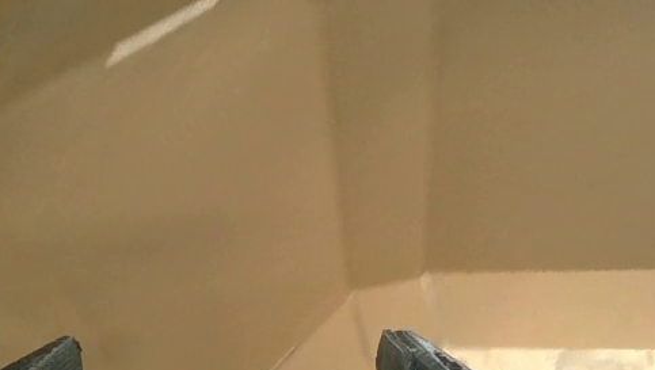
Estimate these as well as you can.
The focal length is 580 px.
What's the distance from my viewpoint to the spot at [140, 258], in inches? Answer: approx. 10.4 inches
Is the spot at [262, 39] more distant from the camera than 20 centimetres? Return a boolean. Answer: true
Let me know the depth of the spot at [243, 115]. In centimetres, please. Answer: approx. 29.1 centimetres
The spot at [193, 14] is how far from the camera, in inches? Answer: approx. 9.6 inches
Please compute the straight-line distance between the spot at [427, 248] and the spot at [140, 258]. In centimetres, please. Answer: approx. 22.9 centimetres
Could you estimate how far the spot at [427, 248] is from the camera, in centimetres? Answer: approx. 42.8 centimetres
